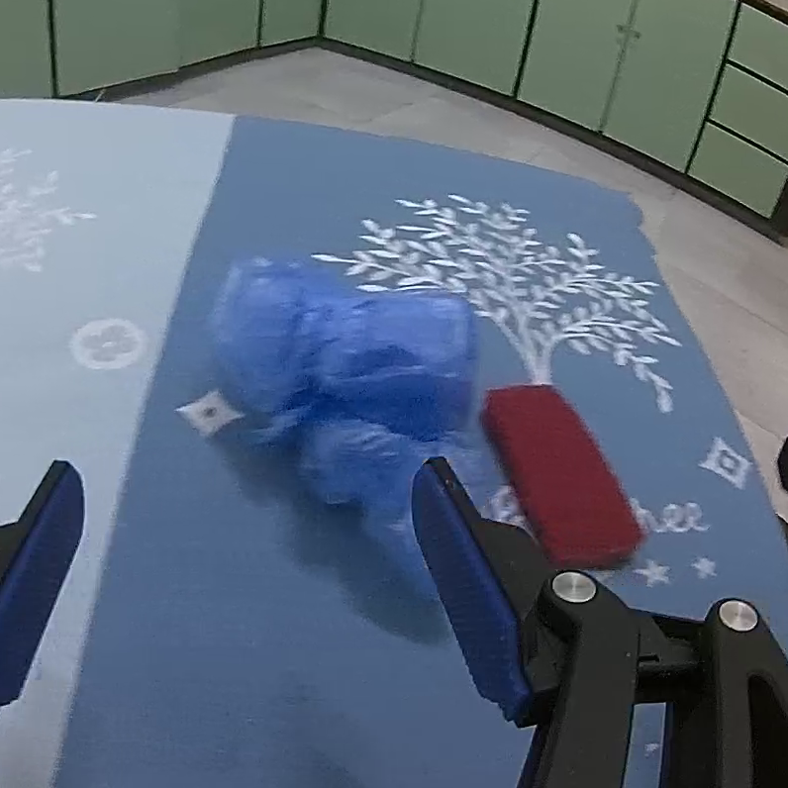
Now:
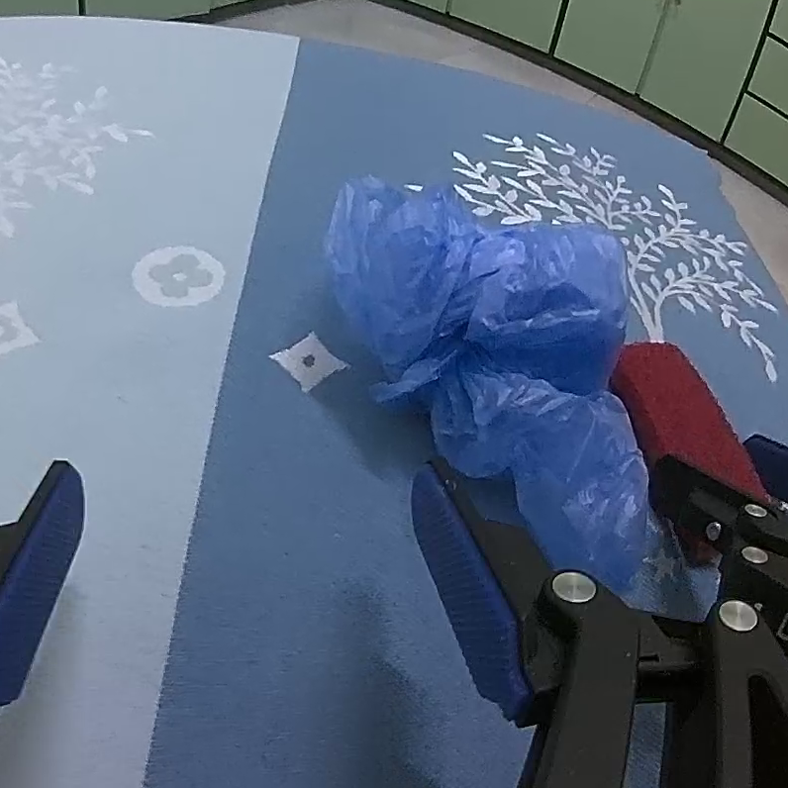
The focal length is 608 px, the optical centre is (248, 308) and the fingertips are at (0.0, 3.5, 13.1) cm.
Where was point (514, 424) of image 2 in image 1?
[360, 460]
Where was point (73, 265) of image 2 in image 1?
[22, 335]
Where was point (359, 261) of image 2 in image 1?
[237, 331]
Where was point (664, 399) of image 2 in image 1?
[532, 435]
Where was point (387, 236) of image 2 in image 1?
[255, 310]
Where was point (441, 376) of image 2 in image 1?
[300, 423]
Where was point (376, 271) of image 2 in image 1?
[248, 339]
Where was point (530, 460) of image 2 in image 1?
[377, 489]
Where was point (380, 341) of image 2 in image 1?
[255, 395]
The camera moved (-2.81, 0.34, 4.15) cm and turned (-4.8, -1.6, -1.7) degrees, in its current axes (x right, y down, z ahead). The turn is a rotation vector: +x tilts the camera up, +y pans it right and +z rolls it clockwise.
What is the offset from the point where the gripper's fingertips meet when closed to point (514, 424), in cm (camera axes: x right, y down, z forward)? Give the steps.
Same point in image 1: (360, 460)
Lens distortion: too large to triangulate
Estimated depth ≈ 12.9 cm
Right of the camera ≈ 6.1 cm
Down from the camera ≈ 2.7 cm
From the fingertips = (right, down, depth) - fingertips = (6.1, 2.7, 12.9) - (0.0, 3.5, 13.1) = (6.1, -0.8, -0.2) cm
If I closed now, would that point be between the fingertips? no
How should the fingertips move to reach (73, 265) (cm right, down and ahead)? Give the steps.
Same point in image 1: (22, 335)
Lens distortion: too large to triangulate
Estimated depth ≈ 21.3 cm
Right of the camera ≈ -6.3 cm
Down from the camera ≈ -1.6 cm
From the fingertips = (right, down, depth) - fingertips = (-6.3, -1.6, 21.3) - (0.0, 3.5, 13.1) = (-6.3, -5.1, 8.2) cm
If I closed now, would that point be between the fingertips? no
